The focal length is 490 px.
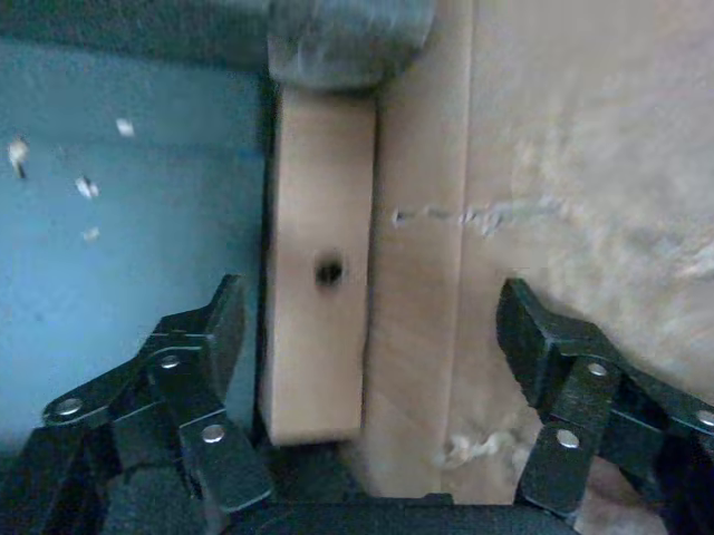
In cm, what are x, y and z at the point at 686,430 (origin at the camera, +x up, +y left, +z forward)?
(-3.1, -6.2, 9.2)

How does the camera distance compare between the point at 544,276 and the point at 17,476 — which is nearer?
the point at 17,476

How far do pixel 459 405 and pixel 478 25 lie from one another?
5.24 inches

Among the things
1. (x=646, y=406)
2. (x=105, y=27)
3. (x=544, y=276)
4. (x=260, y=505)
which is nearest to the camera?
(x=260, y=505)

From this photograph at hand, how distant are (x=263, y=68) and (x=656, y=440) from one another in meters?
0.225

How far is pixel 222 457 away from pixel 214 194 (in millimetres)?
197

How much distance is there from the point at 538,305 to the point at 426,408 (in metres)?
0.079

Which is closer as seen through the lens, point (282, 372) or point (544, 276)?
point (544, 276)

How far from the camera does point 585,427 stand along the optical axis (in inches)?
3.48

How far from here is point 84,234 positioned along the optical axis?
24.0cm

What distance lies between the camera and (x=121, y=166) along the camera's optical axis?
9.44 inches

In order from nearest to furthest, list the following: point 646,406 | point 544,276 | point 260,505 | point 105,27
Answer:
point 260,505 < point 646,406 < point 544,276 < point 105,27

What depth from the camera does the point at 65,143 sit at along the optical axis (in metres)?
0.231

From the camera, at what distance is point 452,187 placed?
180mm

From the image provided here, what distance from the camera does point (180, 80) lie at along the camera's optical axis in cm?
24.0

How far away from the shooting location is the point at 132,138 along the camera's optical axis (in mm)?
238

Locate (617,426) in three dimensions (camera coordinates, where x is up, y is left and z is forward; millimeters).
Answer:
(-34, -55, 103)

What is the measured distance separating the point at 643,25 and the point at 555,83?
0.089 ft

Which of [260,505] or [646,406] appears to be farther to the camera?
[646,406]

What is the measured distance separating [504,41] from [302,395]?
0.175 metres

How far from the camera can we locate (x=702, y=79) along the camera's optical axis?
108mm

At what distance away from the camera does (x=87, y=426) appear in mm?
88

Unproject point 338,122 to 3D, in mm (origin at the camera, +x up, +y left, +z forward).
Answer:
(68, 9, 227)
